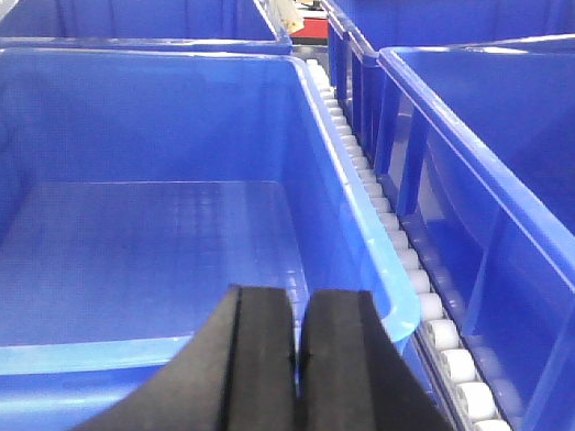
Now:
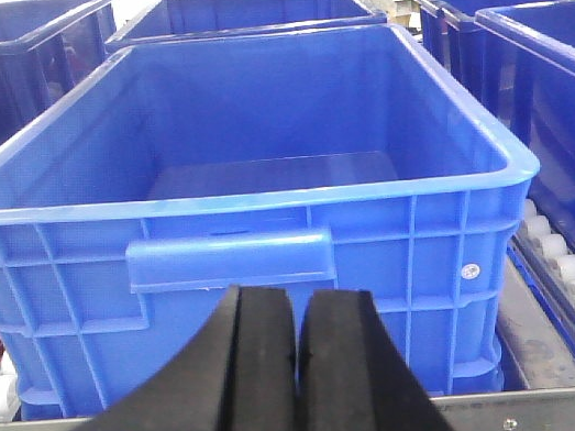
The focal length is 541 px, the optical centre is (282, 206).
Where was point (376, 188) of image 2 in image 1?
hidden
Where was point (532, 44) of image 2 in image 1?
[428, 110]
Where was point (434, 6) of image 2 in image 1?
[341, 26]
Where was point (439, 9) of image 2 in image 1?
[345, 31]
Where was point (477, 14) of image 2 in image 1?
[380, 53]
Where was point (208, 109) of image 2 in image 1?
[90, 125]
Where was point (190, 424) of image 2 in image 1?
on the gripper
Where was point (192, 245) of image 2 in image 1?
[40, 401]
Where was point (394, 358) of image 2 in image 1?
on the gripper
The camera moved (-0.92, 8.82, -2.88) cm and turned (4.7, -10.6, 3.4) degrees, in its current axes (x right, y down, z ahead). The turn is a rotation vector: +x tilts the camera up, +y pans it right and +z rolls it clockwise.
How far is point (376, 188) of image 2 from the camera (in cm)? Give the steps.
In image 1: hidden, so can't triangulate
Depth ~ 26.5 cm
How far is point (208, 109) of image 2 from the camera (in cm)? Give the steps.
In image 1: (90, 125)
Lens distortion: small
Without the rotation = (90, 125) rotated by (-4.7, 10.6, -3.4) degrees = (195, 181)
Shift in y = 181 - 109 = 72 px
Pixels from centre = 181 - 206 = -25 px
Depth = (focal length * move down - pixels from centre * move ahead) / shift = (541 * 8.82 - (-25) * (-2.88)) / 72 = (4771.62 - 72) / 72 = 4699.62 / 72 = 65.3 cm
